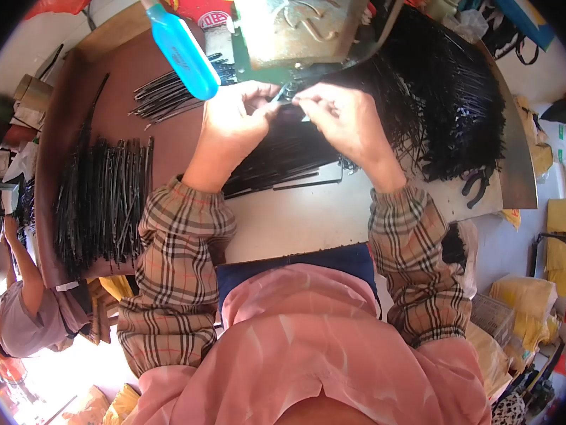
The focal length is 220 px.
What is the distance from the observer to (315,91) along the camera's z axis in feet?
0.723

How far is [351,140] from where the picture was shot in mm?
206

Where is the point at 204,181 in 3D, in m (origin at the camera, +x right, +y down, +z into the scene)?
(-0.071, -0.029, 0.186)

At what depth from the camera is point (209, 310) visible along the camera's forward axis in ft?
0.953

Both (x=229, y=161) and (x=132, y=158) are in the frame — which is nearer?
(x=229, y=161)

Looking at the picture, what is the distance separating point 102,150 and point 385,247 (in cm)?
50.4

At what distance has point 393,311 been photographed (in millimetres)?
256

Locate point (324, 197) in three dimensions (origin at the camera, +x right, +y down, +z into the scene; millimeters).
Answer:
(61, -22, 315)

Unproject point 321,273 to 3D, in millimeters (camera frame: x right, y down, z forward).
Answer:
(73, 116, 398)

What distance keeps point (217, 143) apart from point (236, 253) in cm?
18.1

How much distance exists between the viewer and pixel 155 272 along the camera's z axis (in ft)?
0.674

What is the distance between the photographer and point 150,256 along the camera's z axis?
0.669ft

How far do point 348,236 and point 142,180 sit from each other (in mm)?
348

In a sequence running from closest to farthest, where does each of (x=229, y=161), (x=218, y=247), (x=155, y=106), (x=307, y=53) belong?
(x=307, y=53)
(x=229, y=161)
(x=218, y=247)
(x=155, y=106)

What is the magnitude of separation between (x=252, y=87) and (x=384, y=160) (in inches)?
6.39

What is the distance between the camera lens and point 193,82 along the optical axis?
0.119m

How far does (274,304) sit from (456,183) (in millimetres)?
401

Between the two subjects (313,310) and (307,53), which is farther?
(313,310)

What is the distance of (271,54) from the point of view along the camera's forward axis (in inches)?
5.73

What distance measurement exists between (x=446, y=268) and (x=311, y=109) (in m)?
0.261

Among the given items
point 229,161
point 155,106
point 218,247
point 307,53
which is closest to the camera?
point 307,53

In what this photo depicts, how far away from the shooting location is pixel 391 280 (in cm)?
29.2
